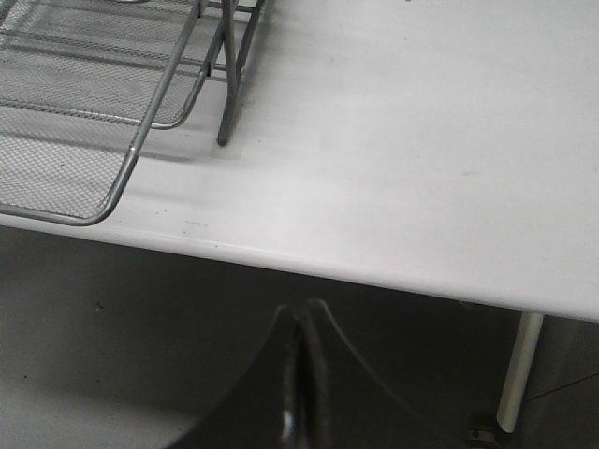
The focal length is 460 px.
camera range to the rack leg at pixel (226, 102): 474 mm
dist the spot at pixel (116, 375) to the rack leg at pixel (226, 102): 910 mm
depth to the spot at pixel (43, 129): 464 mm
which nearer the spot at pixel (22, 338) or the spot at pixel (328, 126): the spot at pixel (328, 126)
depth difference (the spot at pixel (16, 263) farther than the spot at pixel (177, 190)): 822 mm
